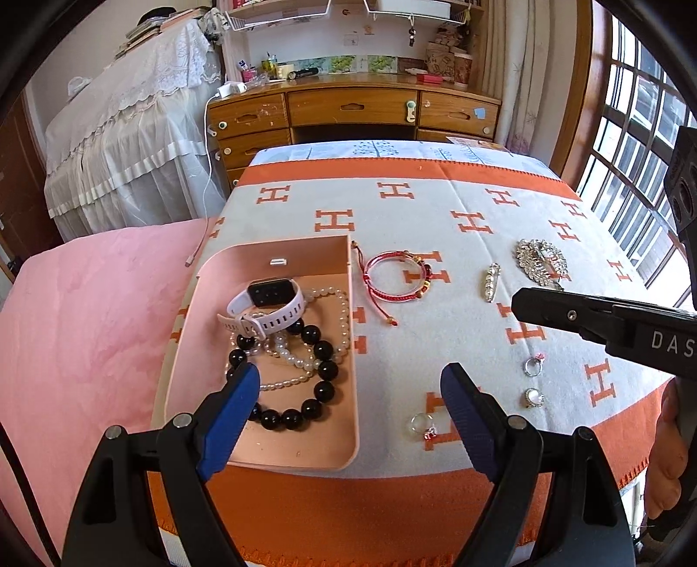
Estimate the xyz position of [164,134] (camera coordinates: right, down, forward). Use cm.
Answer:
(-76.2, -67.2, 77.1)

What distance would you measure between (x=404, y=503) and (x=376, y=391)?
88 millimetres

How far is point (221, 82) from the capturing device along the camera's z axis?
87.2 centimetres

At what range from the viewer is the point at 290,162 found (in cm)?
42.9

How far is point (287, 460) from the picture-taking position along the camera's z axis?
0.159 metres

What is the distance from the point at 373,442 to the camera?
0.167m

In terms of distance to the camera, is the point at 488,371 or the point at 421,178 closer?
the point at 488,371

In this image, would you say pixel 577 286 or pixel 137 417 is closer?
pixel 577 286

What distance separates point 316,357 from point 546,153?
3.647 ft

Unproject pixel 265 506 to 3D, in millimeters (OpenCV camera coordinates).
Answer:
(-57, 146, 138)

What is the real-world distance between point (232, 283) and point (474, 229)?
11.11 inches

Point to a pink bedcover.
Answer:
(87, 327)

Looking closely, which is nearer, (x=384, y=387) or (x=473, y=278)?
(x=384, y=387)

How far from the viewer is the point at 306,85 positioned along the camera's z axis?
76.7 centimetres

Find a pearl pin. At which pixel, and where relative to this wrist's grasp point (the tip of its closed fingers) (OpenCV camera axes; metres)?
(491, 281), offset (0.145, -0.049, 0.112)

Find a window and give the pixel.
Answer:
(645, 153)

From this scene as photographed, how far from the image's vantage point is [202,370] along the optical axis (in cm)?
19.1

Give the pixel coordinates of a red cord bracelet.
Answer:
[394,279]

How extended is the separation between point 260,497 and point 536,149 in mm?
1266

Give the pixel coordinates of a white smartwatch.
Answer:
(272,305)

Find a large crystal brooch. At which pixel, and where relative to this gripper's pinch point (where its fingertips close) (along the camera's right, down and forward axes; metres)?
(543, 262), offset (0.237, -0.076, 0.129)

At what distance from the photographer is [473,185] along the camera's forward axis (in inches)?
14.49

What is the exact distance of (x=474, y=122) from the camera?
81.1cm
